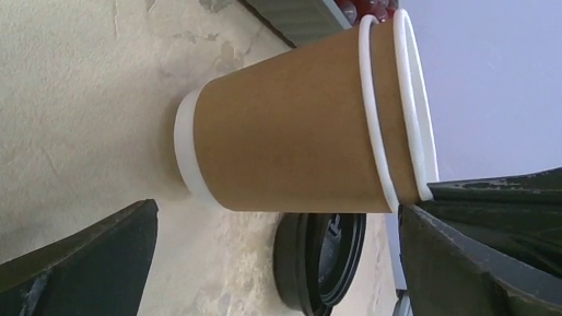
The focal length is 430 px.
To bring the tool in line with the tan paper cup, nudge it right.
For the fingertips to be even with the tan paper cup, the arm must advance 3 cm.
